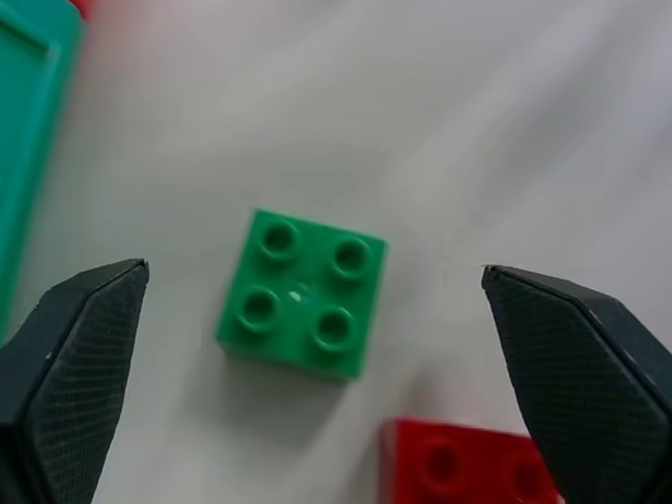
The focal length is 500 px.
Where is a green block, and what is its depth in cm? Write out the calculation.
Location: (302, 293)
Edge pixels: (285, 365), (318, 223)
Apparent size = sqrt((318 - 285)^2 + (365 - 223)^2) = 146 px
Actual size: about 3.3 cm
Depth = focal length * actual size / apparent size = 500 * 3.3 / 146 = 11.3 cm
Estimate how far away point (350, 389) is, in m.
0.116
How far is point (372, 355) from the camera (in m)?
0.117
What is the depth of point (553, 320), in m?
0.078
